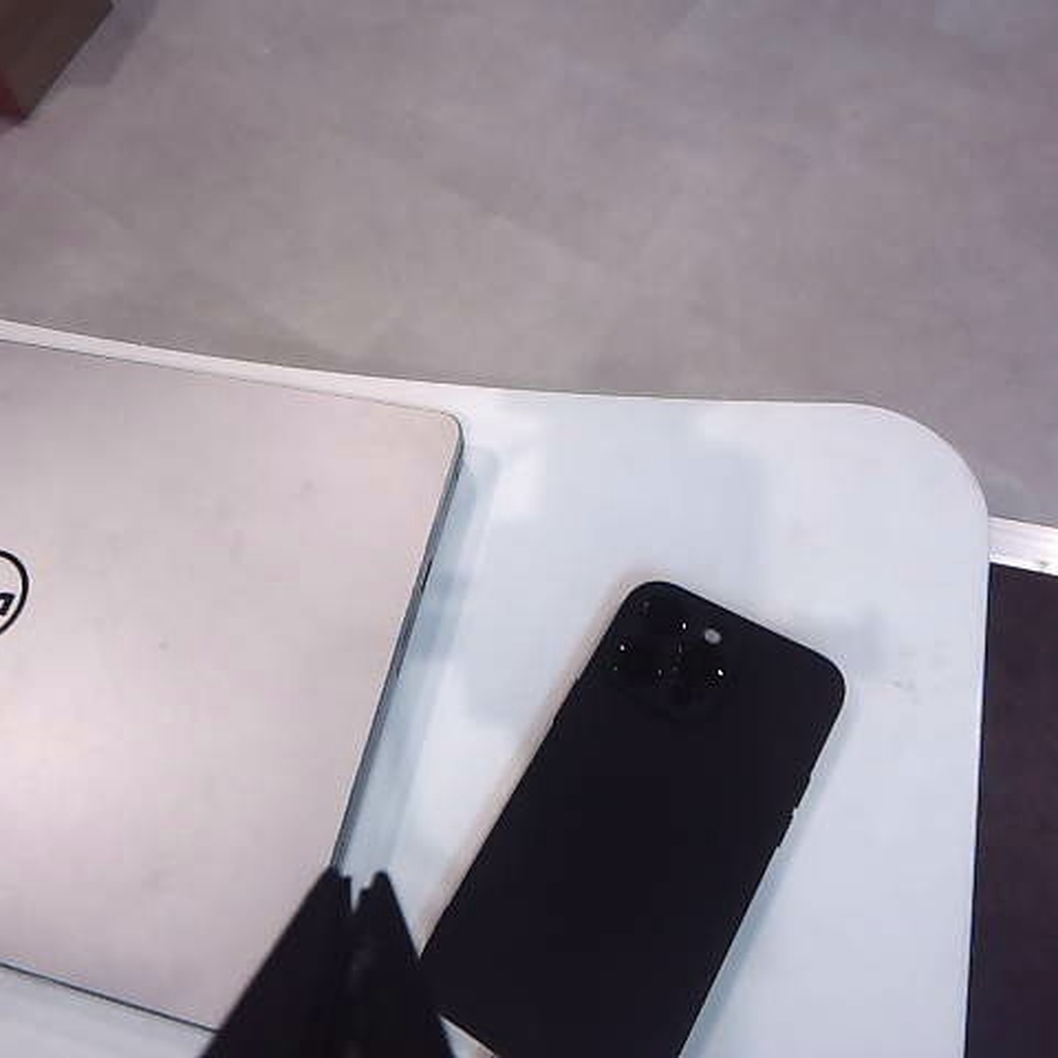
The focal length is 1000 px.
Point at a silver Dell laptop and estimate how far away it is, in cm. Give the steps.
Location: (76, 607)
Opposite edges: (8, 962), (108, 360)
Size in pixels = √((108 - 8)² + (962 - 360)²) = 610 px
Physical size ≈ 23.3 cm
Depth = focal length · physical size / size in pixels = 1000 · 23.3 / 610 = 38.2 cm
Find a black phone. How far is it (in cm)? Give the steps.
Location: (580, 942)
Opposite edges: (519, 785), (750, 900)
Size in pixels = √((750 - 519)² + (900 - 785)²) = 258 px
Physical size ≈ 7.9 cm
Depth = focal length · physical size / size in pixels = 1000 · 7.9 / 258 = 30.6 cm
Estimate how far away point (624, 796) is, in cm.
33.0
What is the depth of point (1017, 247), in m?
1.275
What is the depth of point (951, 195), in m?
1.324
